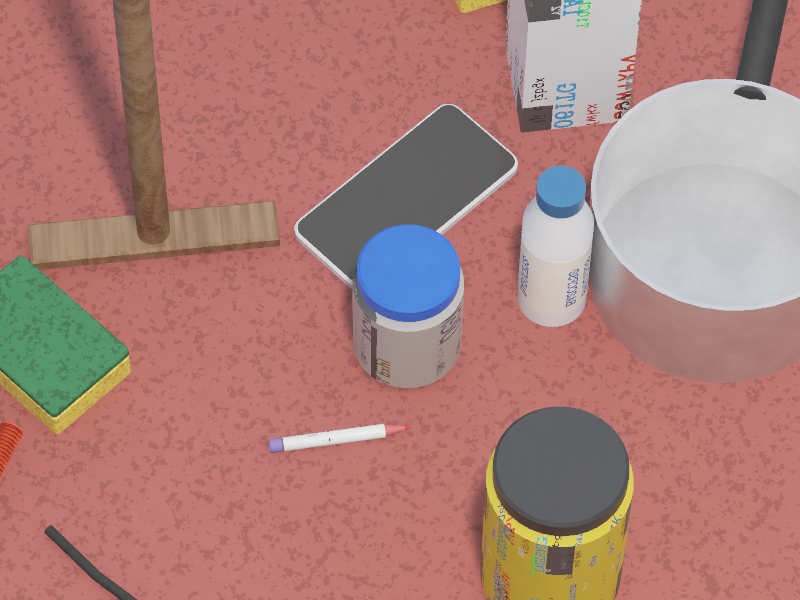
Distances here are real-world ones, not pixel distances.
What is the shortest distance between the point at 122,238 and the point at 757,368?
414 mm

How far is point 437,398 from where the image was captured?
224.4cm

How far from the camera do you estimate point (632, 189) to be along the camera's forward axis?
2.32m

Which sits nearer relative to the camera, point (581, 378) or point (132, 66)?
point (132, 66)

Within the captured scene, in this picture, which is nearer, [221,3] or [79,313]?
[79,313]

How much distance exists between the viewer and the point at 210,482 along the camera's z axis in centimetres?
221.3

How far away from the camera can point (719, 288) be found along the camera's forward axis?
2.28 metres

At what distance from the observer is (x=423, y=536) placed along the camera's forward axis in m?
2.19

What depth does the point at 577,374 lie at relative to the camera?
2.25 m

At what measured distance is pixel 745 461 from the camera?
7.295ft

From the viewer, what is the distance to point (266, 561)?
2.19m

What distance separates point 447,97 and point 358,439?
0.873 ft

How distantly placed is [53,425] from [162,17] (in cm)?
32.3

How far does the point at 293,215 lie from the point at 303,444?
0.566ft

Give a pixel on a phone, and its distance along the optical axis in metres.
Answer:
[408, 188], 2.314 metres

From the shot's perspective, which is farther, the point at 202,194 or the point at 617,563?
the point at 202,194

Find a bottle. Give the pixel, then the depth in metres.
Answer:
(555,249), 2.191 metres

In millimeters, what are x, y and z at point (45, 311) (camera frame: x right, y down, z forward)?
(-223, 7, 2241)

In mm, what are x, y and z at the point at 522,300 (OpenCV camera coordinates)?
(78, 0, 2266)
